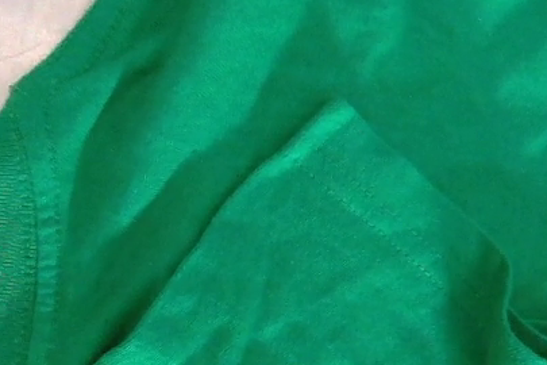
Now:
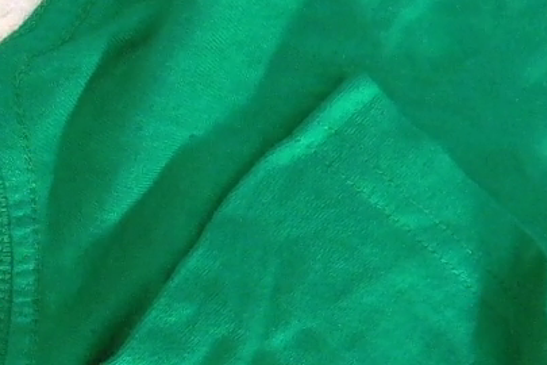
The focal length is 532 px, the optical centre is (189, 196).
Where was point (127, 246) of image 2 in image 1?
[137, 246]
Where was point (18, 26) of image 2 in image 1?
[46, 56]
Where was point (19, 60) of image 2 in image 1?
[47, 84]
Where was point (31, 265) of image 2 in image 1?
[54, 261]
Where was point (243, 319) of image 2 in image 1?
[238, 312]
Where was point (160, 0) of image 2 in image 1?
[167, 35]
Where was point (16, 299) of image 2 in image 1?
[40, 291]
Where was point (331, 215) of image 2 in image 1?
[315, 221]
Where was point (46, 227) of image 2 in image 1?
[67, 228]
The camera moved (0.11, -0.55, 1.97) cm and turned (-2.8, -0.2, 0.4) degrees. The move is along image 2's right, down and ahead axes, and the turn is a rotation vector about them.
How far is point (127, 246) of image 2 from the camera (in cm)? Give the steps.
Match in image 1: (137, 246)
Lens distortion: small
Without the rotation = (137, 246) rotated by (2.8, 0.2, -0.4) degrees = (139, 220)
Disparity in y = 220 - 246 = -26 px
Pixels from centre = 220 - 196 = 24 px
Depth = (focal length × move down - pixels from centre × move ahead) / disparity = (532 × (-0.55) - 24 × 1.97) / (-26) = (-292.6 - 47.28) / (-26) = -339.88 / (-26) = 13.1 cm
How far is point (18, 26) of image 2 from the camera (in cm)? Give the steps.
Match in image 1: (46, 56)
Lens distortion: small
Without the rotation = (46, 56) rotated by (2.8, 0.2, -0.4) degrees = (45, 29)
Disparity in x = 45 - 18 = 27 px
Pixels from centre = 45 - 189 = -144 px
Depth = (focal length × move right - pixels from centre × move ahead) / disparity = (532 × 0.11 - (-144) × 1.97) / 27 = (58.52 - (-283.68)) / 27 = 342.2 / 27 = 12.7 cm
